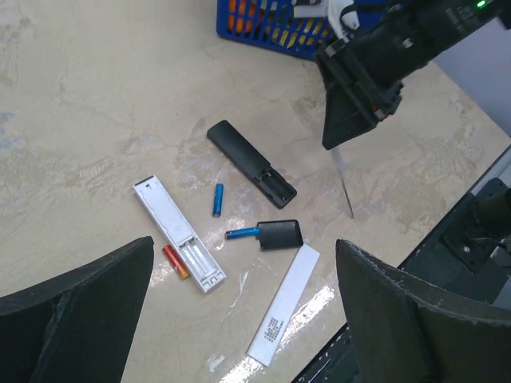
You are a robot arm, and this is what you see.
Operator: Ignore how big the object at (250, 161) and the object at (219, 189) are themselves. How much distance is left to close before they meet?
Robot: 3.6 cm
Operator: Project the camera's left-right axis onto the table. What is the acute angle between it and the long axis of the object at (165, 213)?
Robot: 52 deg
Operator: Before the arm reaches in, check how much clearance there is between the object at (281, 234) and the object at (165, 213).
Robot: 6.1 cm
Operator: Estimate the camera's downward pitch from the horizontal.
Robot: 61 deg
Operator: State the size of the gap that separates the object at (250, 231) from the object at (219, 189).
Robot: 2.3 cm
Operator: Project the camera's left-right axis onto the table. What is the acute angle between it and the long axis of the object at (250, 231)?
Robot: 13 deg
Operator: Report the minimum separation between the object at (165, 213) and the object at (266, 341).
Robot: 6.4 cm
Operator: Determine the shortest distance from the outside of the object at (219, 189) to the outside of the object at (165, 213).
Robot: 3.8 cm
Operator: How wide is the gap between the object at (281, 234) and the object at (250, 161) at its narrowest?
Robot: 1.7 cm
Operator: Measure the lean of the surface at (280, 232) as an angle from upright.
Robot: 88 deg
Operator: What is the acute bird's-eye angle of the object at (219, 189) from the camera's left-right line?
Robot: 87 deg
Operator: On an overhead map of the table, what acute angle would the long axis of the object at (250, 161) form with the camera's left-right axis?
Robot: 44 deg
